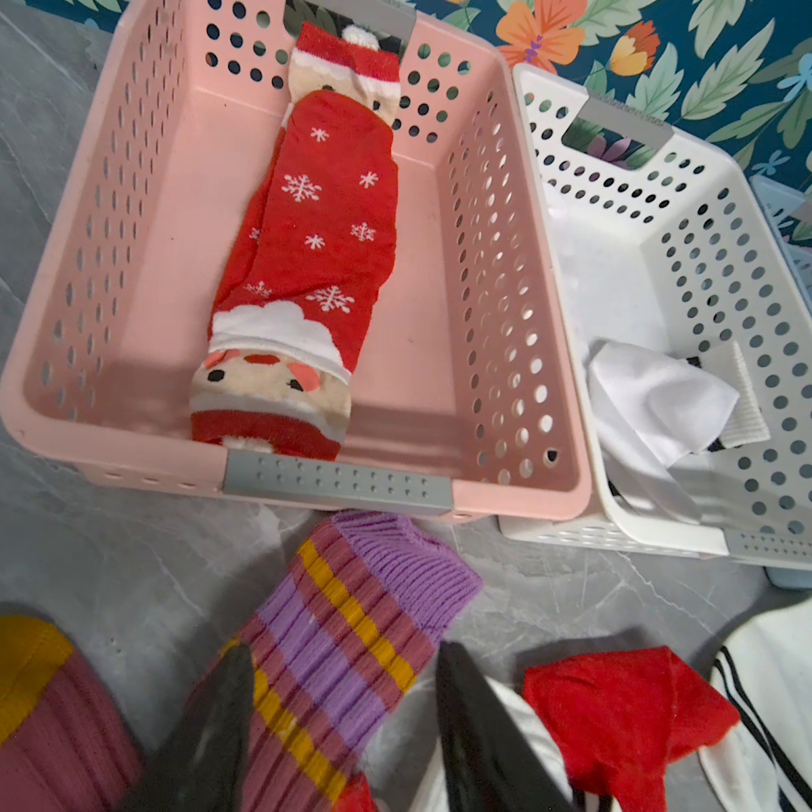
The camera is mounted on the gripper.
tcp to the pink basket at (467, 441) along the approach axis, how far
Use metres. Leave out the unit. 0.166
The pink basket is on the left or the right of the end effector? right
